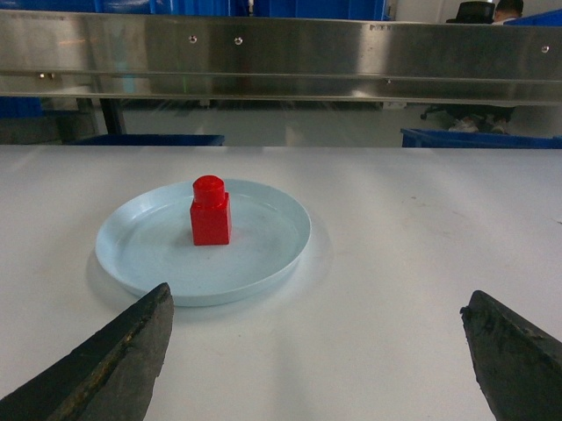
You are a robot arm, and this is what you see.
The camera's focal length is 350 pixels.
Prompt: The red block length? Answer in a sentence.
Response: The object referred to as the red block is roughly 6.2 centimeters long.

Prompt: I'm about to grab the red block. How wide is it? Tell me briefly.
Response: The true width of the red block is 3.2 centimeters.

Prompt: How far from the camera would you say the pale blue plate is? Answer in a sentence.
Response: The photo places the pale blue plate at a depth of 31.1 centimeters.

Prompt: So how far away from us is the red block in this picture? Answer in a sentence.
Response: The distance between the lens and the red block is 30.4 centimeters.

